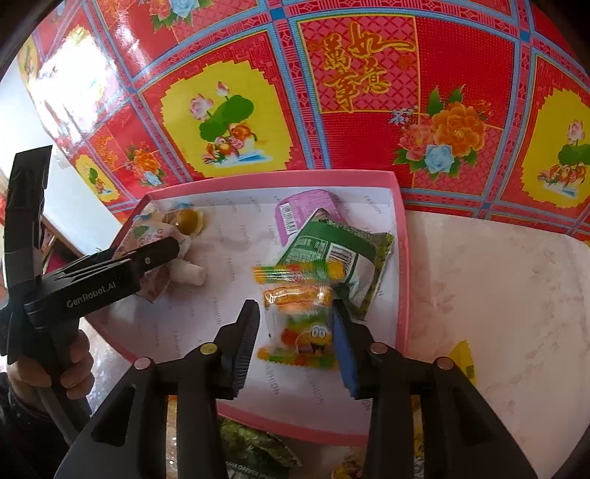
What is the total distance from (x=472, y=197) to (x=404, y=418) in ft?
0.569

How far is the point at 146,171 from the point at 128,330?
18.0 cm

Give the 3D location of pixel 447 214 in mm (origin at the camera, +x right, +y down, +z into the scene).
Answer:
(127, -27, 158)

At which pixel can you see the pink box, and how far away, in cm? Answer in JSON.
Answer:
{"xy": [404, 273], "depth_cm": 11.0}

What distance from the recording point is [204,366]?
6.4 cm

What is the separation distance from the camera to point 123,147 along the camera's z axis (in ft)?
0.616

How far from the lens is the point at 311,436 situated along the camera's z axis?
73 millimetres

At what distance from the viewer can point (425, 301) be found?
12.4cm

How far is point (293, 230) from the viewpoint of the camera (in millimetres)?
156

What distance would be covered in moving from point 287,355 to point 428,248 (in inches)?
4.74

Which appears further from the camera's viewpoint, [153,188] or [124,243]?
[153,188]

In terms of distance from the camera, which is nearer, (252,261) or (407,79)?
(407,79)

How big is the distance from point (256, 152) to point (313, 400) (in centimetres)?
18.0

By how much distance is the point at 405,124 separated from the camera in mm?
117

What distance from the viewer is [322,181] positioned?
17.6cm

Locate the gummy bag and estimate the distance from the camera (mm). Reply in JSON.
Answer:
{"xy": [299, 324], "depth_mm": 111}

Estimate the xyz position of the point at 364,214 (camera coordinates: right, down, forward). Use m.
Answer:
(0.053, -0.026, 0.170)

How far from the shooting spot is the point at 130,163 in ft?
0.684

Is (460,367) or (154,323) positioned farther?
(154,323)
